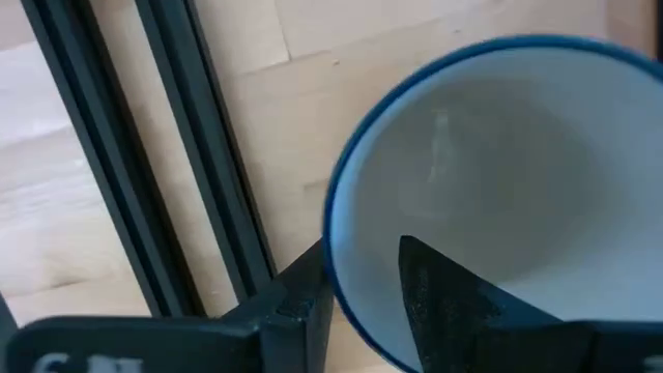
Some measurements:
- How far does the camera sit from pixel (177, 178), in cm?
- Roughly 19.3 centimeters.
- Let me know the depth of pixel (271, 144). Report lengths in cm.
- Looks like 18.3 centimeters.
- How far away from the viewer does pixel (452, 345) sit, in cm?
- 6.8 centimeters, roughly.
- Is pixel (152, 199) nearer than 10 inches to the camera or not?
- yes
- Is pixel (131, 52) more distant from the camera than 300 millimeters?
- no
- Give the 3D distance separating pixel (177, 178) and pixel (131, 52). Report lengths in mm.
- The distance is about 72 millimeters.
